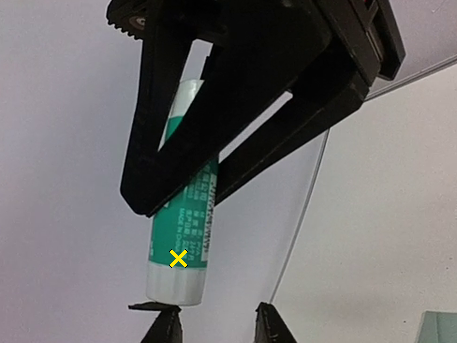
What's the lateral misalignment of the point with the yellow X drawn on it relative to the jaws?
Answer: left 0.5 inches
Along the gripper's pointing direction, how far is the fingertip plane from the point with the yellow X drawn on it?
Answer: 0.3 inches
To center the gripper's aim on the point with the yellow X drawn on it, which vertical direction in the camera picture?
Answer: up
